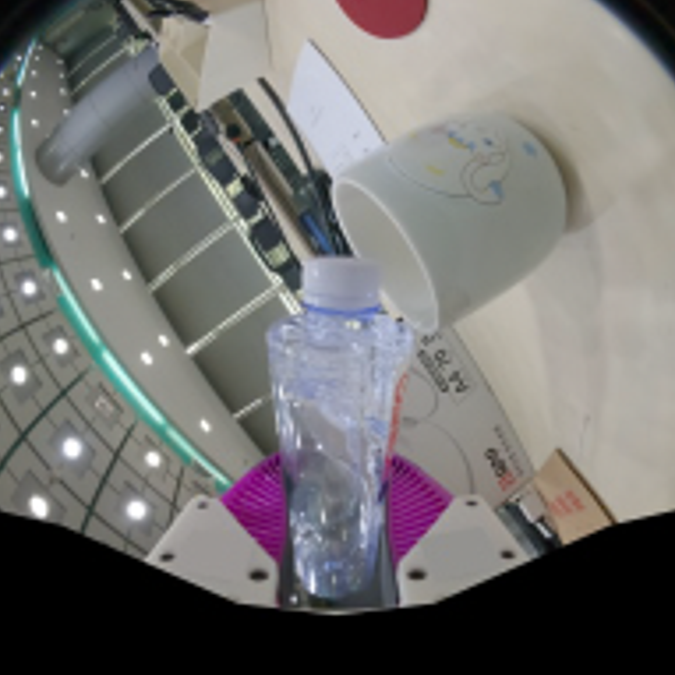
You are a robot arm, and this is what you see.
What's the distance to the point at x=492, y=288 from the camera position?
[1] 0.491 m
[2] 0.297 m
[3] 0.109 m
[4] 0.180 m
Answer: 3
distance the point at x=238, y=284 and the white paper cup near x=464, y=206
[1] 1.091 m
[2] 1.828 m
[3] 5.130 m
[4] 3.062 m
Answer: 3
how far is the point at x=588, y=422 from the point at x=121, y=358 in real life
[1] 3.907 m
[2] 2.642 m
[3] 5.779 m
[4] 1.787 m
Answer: 1
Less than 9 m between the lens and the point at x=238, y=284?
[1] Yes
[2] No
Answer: 1
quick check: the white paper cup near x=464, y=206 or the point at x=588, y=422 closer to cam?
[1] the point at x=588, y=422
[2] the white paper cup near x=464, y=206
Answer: 2
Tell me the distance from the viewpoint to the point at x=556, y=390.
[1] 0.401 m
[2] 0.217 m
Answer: 2
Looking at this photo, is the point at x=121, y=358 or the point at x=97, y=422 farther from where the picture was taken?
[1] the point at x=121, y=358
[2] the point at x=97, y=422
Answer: 1
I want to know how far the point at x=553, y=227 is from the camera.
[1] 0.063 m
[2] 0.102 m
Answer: 2
